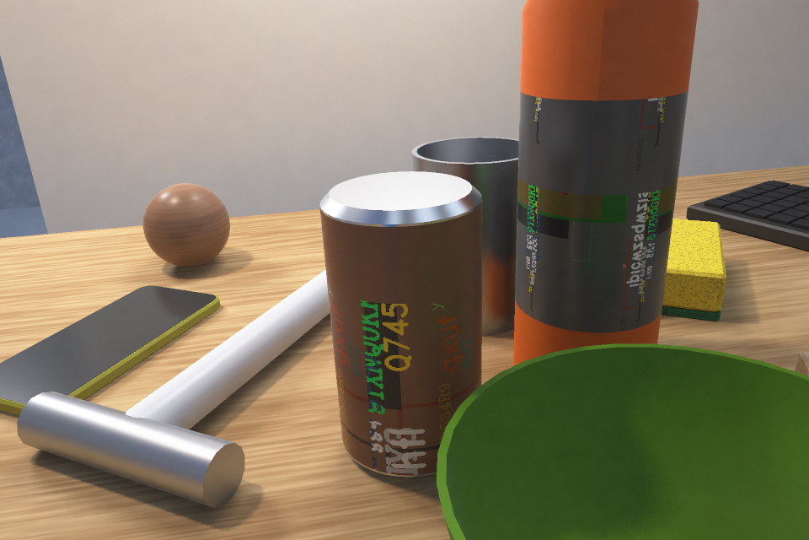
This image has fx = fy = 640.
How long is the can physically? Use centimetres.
around 13.1 centimeters
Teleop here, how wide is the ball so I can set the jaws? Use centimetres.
around 6.4 centimeters
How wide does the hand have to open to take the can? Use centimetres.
around 6.2 centimeters
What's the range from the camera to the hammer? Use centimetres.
around 30.6 centimeters
